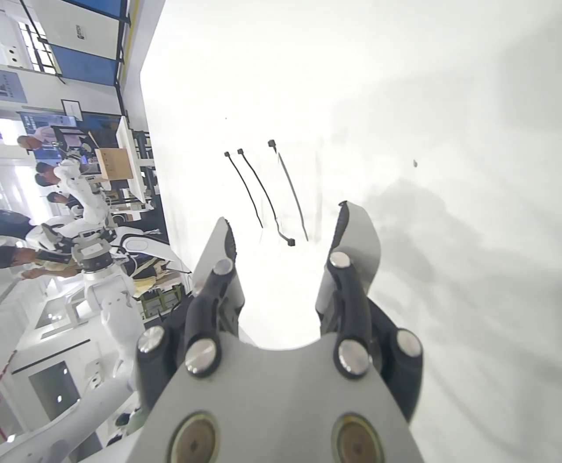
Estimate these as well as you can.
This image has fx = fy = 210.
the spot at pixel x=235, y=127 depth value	256 mm
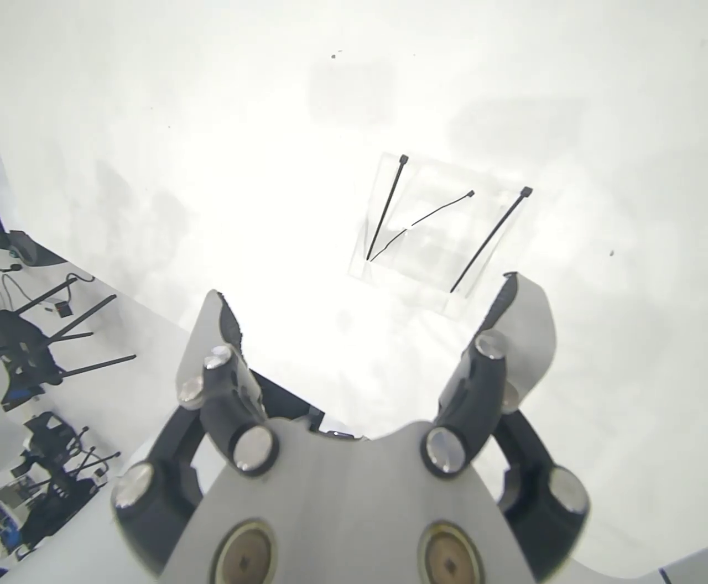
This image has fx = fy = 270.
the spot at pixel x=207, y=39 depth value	217 mm
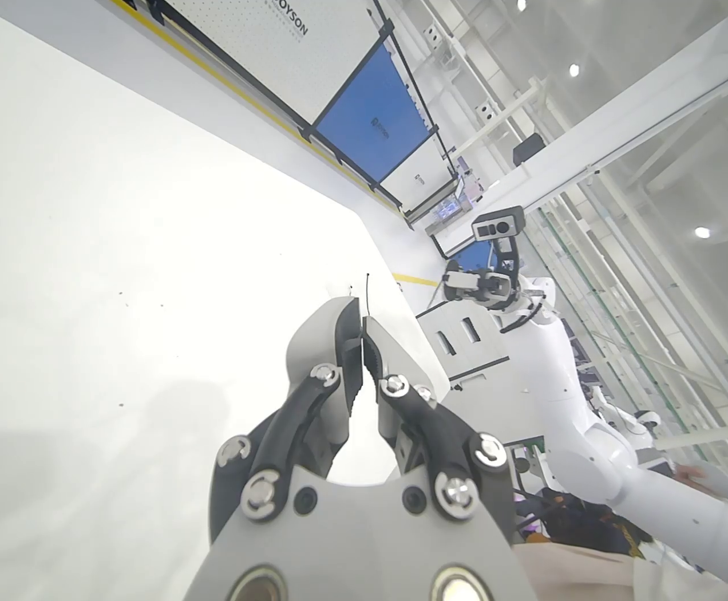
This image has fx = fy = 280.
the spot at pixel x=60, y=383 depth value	153 mm
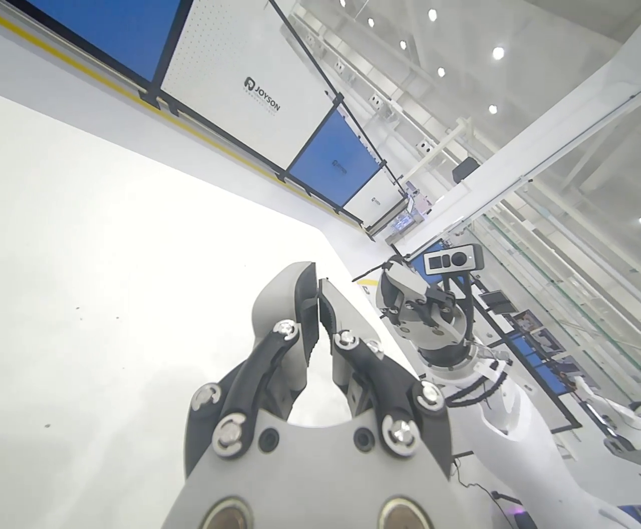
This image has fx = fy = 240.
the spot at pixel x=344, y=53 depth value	4601 mm
